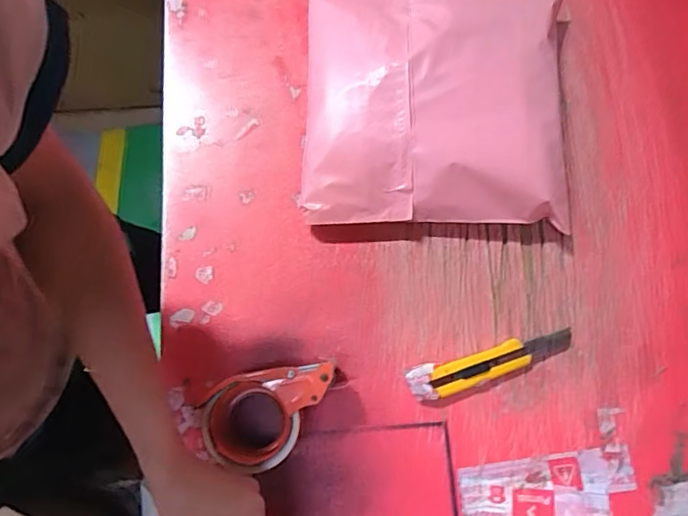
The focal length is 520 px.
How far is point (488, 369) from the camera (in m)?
0.558
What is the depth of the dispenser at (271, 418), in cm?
53.3
